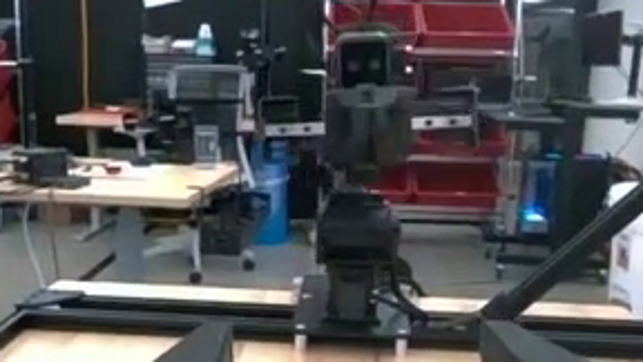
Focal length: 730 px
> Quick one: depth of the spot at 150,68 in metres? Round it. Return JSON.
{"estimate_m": 4.6}
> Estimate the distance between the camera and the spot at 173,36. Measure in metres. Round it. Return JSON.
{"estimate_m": 4.9}
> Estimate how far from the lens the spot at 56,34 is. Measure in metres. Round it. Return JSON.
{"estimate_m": 5.0}
